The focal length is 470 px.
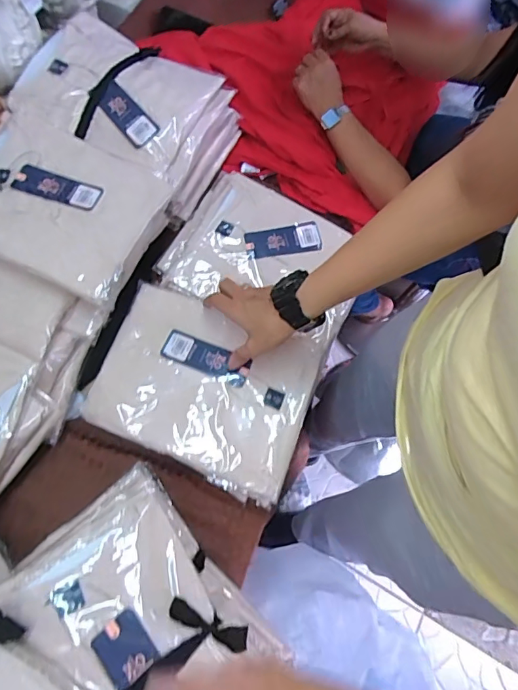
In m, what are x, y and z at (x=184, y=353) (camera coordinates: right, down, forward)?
(-0.104, 0.011, 0.635)

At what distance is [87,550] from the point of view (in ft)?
1.541

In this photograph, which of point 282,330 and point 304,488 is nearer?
point 282,330

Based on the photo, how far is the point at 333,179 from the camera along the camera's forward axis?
33.15 inches

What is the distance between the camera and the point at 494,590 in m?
0.460

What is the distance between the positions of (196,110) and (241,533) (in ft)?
1.981

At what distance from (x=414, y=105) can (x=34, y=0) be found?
707 mm

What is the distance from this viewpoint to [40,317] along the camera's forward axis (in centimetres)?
58.0

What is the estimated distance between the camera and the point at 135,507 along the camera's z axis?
1.653 ft

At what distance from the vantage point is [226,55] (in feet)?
2.730

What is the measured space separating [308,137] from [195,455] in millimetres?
606

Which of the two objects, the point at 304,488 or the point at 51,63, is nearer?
the point at 51,63

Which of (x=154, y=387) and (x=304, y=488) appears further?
(x=304, y=488)

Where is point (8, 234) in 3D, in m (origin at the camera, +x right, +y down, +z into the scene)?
(-0.327, -0.144, 0.574)

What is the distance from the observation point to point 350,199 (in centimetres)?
82.8

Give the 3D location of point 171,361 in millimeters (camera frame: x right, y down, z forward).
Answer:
(-120, 20, 628)

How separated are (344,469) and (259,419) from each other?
34.32 inches

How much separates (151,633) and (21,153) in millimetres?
607

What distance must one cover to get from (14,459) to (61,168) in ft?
1.282

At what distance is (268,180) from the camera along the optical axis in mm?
828

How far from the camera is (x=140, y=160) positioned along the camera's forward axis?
654 millimetres

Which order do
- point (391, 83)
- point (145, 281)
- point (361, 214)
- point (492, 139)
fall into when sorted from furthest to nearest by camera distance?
1. point (391, 83)
2. point (361, 214)
3. point (145, 281)
4. point (492, 139)

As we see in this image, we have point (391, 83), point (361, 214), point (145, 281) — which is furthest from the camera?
point (391, 83)
